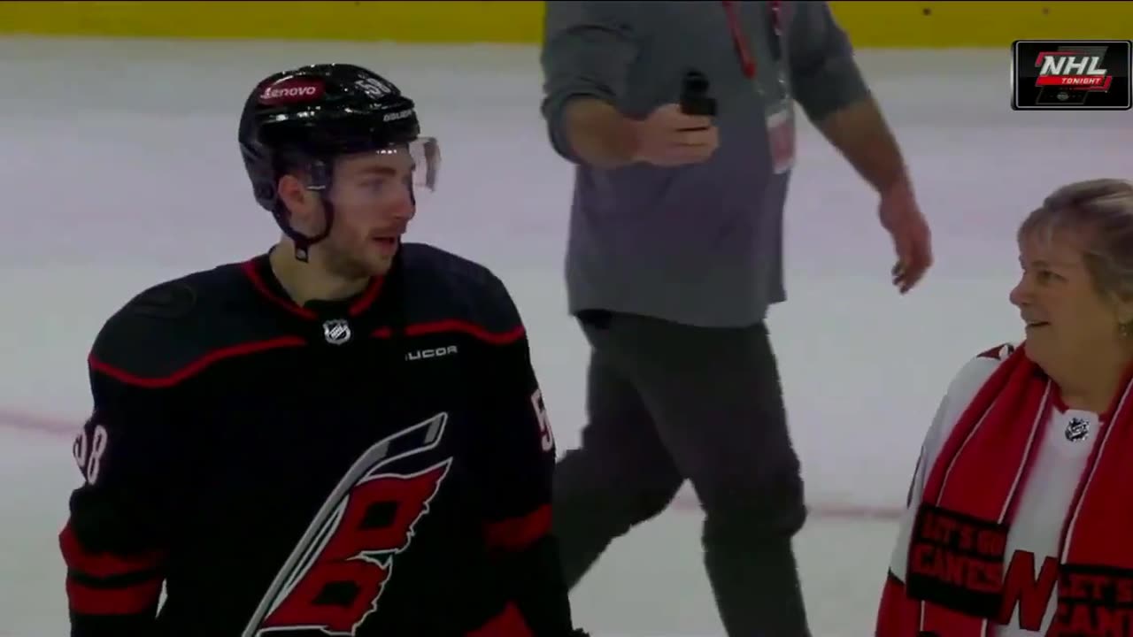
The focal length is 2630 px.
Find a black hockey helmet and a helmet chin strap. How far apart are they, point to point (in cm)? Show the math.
Black hockey helmet: at (326, 132), depth ≈ 328.8 cm
Helmet chin strap: at (327, 213), depth ≈ 331.5 cm
Difference across the image ≈ 10.1 cm
Depth difference = 331.5 − 328.8 = 2.7 cm
Total distance = √(difference across the image² + depth difference²) = √(10.1² + 2.7²) = 10.5 cm
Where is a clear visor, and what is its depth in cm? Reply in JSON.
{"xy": [382, 173], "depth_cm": 334.3}
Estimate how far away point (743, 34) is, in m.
3.990
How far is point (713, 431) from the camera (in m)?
4.117
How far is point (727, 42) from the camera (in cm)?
397.5
